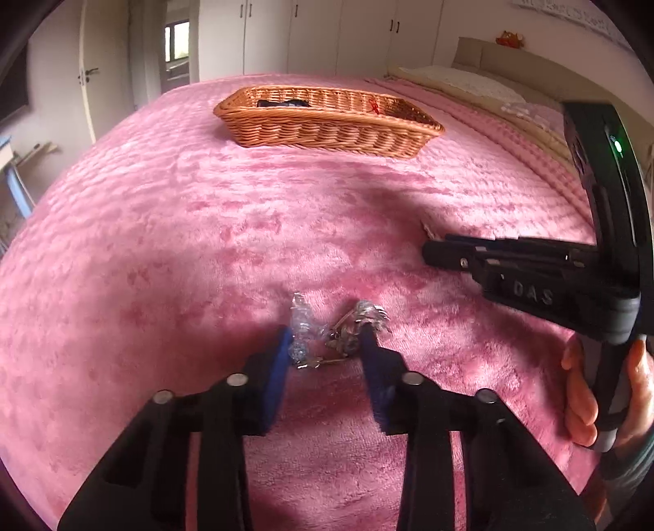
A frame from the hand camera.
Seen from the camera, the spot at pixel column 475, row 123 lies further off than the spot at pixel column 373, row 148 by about 0.375 metres.
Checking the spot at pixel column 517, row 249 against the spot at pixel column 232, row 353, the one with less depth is the spot at pixel column 232, row 353.
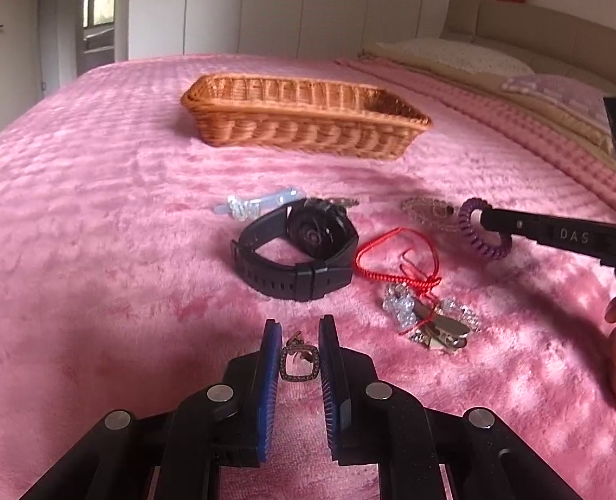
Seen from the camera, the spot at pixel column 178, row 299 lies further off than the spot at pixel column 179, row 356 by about 0.028 metres.
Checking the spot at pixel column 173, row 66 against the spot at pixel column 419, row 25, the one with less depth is the spot at pixel column 173, row 66.
